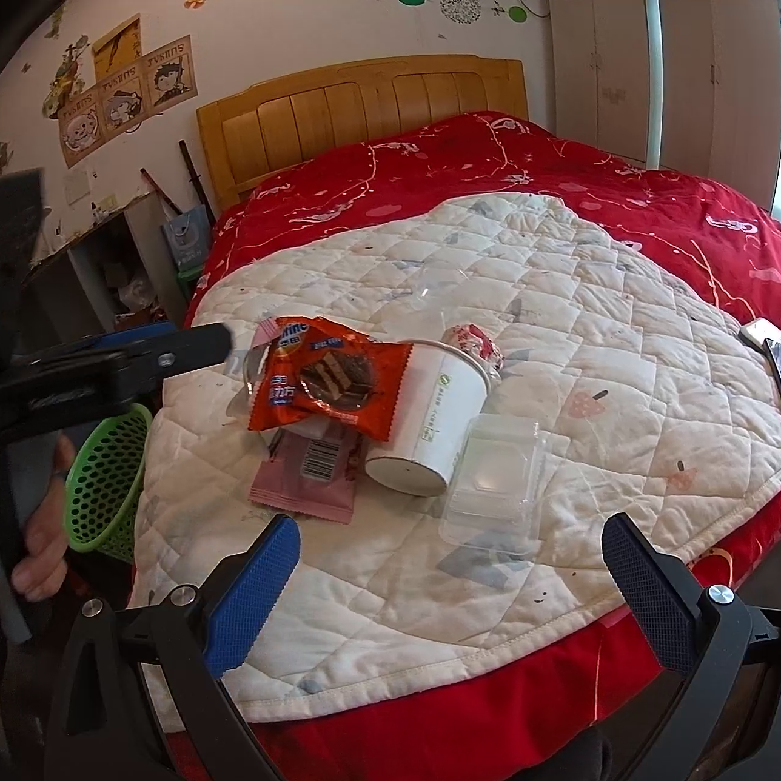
The wooden headboard at [284, 121], when compared with the white paper cup in the photo, sits on the left.
Vertical direction of the wooden headboard at [284, 121] from the orange wrapper in the frame: up
Vertical direction in the photo, the wooden headboard at [284, 121] to the white paper cup: down.
